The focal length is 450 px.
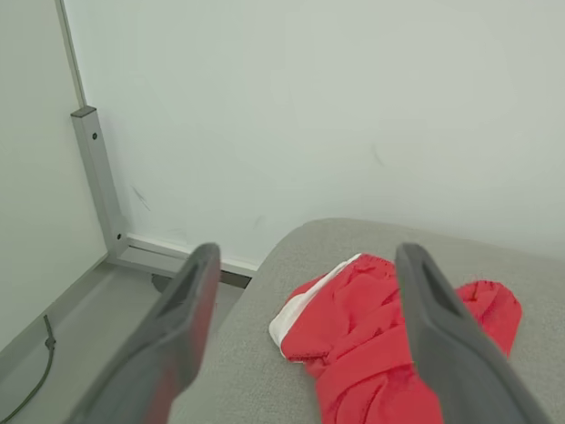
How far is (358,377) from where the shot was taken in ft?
1.013

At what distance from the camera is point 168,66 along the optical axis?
72.6cm

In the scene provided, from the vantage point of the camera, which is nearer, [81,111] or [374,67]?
[374,67]

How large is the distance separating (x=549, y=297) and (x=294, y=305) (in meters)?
0.254

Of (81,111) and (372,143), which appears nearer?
(372,143)

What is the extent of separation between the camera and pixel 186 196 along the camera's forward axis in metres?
0.866

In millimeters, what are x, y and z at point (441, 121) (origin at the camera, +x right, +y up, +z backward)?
(221, 126, -612)

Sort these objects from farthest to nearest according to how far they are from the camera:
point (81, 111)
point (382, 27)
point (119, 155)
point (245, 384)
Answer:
point (119, 155) → point (81, 111) → point (382, 27) → point (245, 384)

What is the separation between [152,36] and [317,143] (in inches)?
12.21

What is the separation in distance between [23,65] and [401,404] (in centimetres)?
66.5

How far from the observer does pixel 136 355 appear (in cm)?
7.5

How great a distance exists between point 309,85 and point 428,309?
60.8 centimetres

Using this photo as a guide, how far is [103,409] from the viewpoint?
6.6 cm

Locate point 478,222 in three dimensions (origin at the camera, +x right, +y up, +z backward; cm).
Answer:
(29.9, -1.6, -67.1)

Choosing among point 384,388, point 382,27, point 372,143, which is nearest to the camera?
point 384,388

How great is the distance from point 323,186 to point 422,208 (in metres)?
0.163

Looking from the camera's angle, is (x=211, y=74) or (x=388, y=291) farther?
(x=211, y=74)

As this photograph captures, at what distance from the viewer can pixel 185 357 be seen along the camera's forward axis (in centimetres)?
8.2

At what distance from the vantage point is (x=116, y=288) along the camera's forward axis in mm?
912

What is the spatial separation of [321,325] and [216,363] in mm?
100

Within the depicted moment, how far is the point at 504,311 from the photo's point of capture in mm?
371

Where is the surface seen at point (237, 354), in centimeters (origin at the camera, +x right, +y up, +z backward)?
(-4.0, -12.4, -39.1)

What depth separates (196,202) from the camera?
2.840ft
